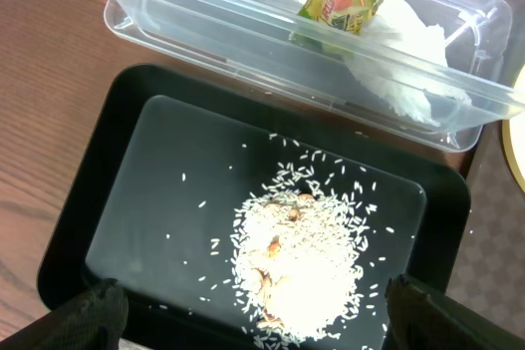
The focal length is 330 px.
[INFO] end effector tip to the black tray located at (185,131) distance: 0.20 m
